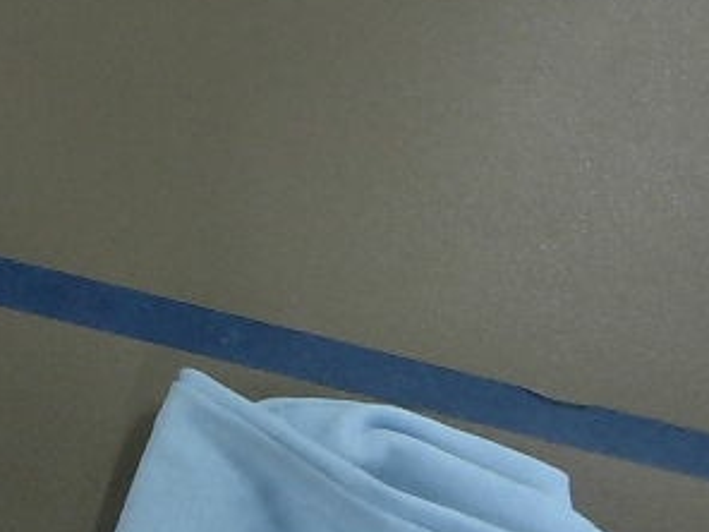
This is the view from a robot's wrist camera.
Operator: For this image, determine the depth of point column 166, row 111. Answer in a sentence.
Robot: From the look of it, point column 166, row 111 is 246 millimeters from the camera.
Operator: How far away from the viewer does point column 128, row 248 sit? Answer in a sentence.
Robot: From the lens, point column 128, row 248 is about 234 millimeters away.
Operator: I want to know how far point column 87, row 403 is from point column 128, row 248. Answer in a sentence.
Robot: The segment joining point column 87, row 403 and point column 128, row 248 has a length of 34 millimeters.
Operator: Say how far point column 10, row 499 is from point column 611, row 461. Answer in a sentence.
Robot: The distance of point column 10, row 499 from point column 611, row 461 is about 123 millimeters.
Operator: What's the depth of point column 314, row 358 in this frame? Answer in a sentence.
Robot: From the viewpoint of this photo, point column 314, row 358 is 234 millimeters away.
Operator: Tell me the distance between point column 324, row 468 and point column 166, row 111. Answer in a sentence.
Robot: A straight line from point column 324, row 468 to point column 166, row 111 would be 87 millimeters long.
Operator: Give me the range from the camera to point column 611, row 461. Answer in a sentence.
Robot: The range from the camera to point column 611, row 461 is 242 millimeters.
